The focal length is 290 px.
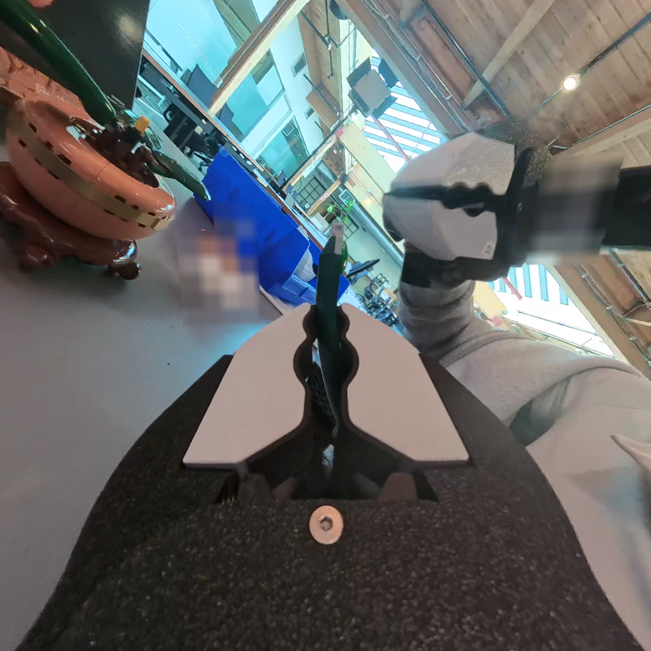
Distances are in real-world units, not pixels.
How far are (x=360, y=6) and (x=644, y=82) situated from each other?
321.0cm

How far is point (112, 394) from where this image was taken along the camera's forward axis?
0.146 meters

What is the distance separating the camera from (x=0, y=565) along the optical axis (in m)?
0.083

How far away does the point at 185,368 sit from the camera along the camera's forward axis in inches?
7.91

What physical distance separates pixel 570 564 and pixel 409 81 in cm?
497.5

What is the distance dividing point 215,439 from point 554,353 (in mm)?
376

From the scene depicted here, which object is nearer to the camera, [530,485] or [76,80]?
[530,485]

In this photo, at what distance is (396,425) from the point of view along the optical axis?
7.1 cm

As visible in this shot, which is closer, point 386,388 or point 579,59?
point 386,388

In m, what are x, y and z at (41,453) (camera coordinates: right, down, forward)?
(-0.107, 0.048, 0.108)

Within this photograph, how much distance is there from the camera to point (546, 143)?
3346 mm

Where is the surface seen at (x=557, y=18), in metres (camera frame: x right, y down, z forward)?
(1.973, -2.616, 2.439)

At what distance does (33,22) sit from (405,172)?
0.521 feet

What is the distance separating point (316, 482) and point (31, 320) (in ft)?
0.656

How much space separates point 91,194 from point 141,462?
0.499 ft

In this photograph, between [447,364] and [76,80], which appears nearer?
[76,80]

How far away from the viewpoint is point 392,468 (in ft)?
0.215

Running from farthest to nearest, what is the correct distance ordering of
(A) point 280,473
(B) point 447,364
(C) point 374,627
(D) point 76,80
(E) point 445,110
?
(E) point 445,110 > (B) point 447,364 > (D) point 76,80 > (A) point 280,473 > (C) point 374,627

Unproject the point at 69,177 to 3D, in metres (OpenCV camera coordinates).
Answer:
(-0.127, -0.073, 0.142)

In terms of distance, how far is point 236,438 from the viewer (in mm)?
69

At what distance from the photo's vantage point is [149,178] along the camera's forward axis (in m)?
0.193

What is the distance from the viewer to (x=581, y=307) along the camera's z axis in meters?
4.046

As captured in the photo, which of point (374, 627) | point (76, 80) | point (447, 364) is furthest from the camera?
point (447, 364)
